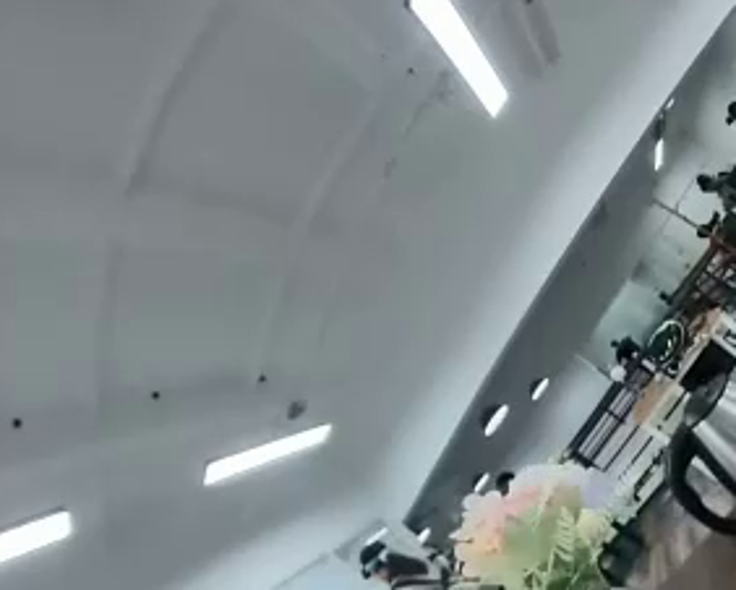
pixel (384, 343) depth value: 14.0 feet
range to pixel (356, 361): 14.4 feet
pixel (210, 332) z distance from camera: 10.5 feet
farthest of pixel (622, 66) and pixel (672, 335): pixel (622, 66)
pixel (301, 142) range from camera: 9.6 feet
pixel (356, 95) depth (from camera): 9.7 feet
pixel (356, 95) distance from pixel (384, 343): 7.7 feet
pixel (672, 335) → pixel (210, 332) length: 10.8 feet
